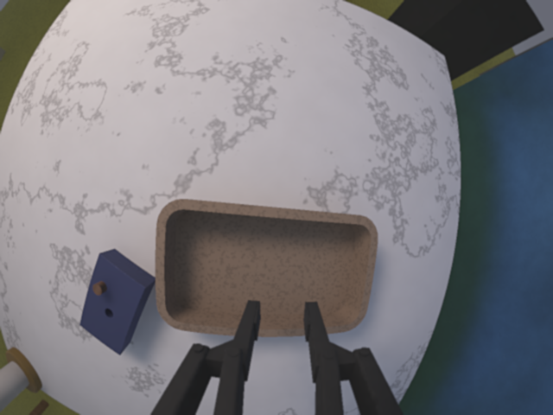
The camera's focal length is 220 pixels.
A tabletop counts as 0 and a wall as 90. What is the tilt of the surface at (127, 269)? 89 deg.
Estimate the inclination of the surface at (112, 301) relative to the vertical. 90 deg.
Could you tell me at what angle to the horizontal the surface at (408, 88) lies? 0 deg.
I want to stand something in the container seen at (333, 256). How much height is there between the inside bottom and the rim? 1.1 in.
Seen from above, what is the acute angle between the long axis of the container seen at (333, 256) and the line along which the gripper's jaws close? 4 deg.
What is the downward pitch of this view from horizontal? 81 deg.
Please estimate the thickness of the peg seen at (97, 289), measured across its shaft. 0.4 in.
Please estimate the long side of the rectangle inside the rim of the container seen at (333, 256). 6.4 in.
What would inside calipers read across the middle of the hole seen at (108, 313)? 0.4 in.
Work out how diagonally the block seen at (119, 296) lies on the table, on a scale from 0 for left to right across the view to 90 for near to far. 60 deg.
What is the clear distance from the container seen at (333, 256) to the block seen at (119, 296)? 0.5 in.
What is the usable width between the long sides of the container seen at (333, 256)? 3.5 in.
